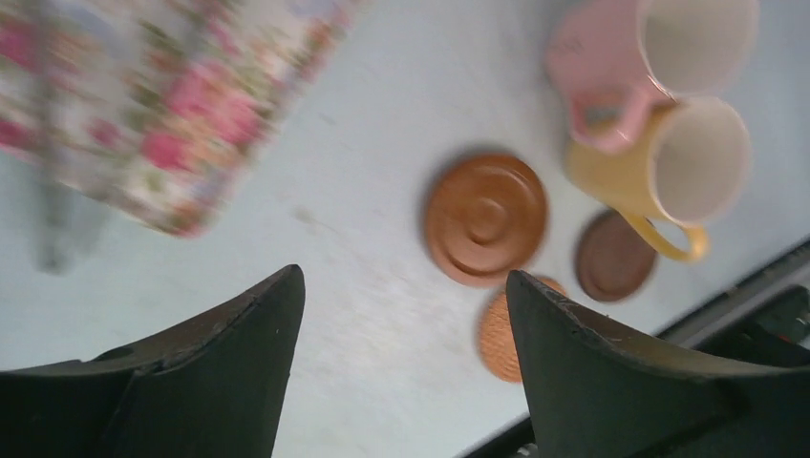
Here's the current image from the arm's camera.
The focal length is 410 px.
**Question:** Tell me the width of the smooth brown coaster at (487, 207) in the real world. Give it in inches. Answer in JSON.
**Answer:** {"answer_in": 4}

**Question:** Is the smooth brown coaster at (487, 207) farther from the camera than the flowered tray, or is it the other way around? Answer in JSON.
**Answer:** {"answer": "smooth brown coaster"}

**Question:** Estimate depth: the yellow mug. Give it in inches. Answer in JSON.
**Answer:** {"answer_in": 12}

